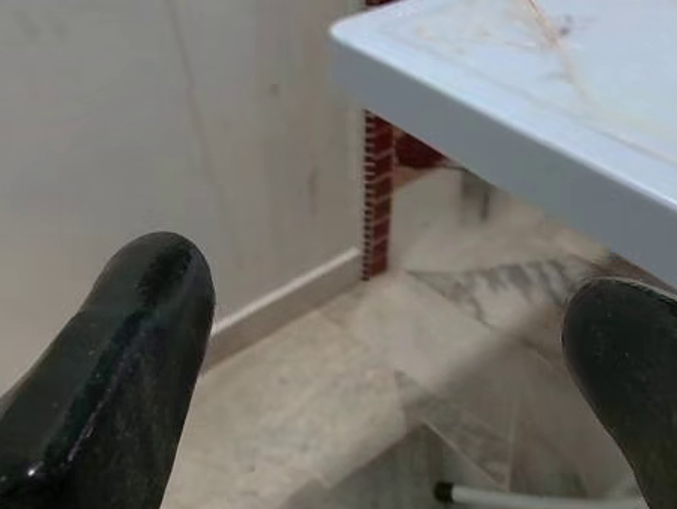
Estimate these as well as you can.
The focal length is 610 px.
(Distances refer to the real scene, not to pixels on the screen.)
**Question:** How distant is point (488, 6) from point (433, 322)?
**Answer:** roughly 78.4 centimeters

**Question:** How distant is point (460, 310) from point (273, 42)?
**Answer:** roughly 61.7 centimeters

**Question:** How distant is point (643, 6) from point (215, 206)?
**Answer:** roughly 65.1 centimeters

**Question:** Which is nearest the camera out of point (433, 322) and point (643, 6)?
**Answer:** Looks like point (643, 6).

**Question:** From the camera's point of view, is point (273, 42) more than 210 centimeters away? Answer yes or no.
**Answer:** No.

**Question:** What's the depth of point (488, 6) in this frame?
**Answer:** Close to 46.7 centimeters.

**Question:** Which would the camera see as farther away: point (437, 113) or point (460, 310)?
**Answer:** I'd go with point (460, 310).

